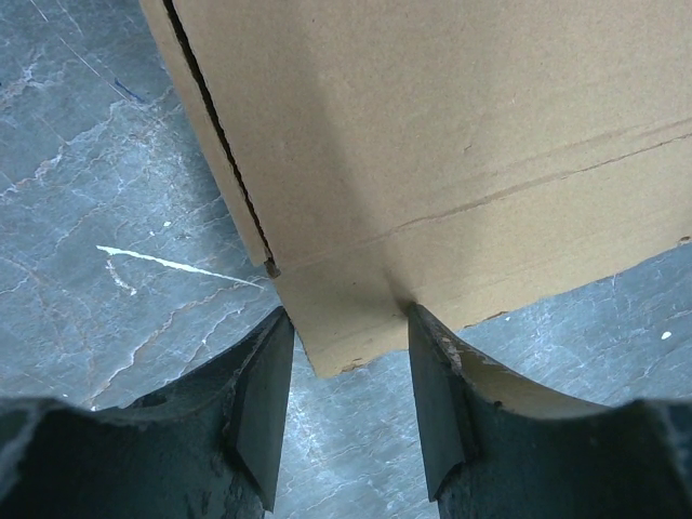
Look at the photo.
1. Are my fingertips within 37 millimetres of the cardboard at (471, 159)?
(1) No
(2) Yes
1
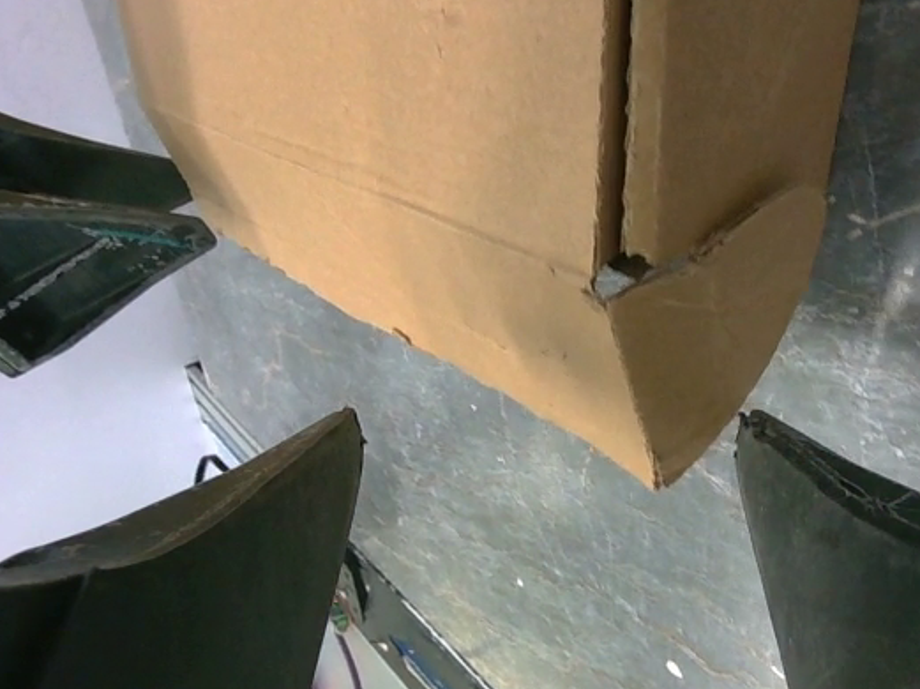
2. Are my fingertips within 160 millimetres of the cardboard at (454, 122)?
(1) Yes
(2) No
1
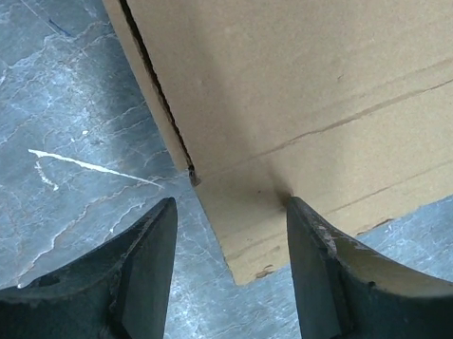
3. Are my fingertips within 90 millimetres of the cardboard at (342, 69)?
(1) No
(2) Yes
2
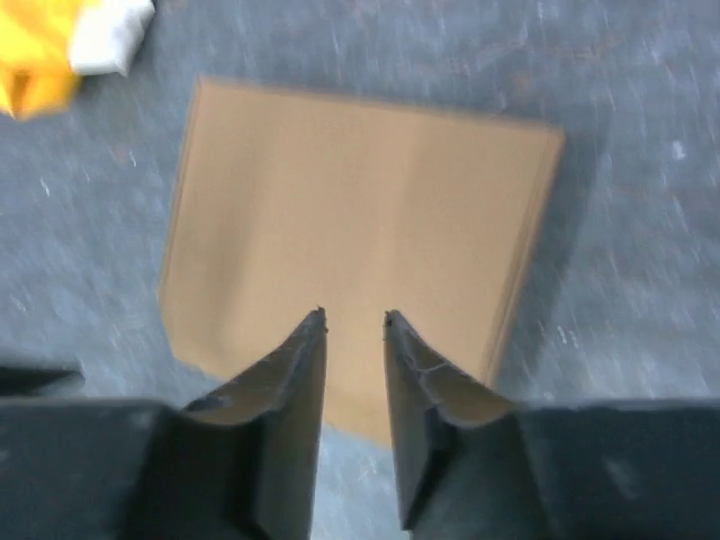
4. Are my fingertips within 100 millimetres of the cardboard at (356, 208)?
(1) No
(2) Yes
1
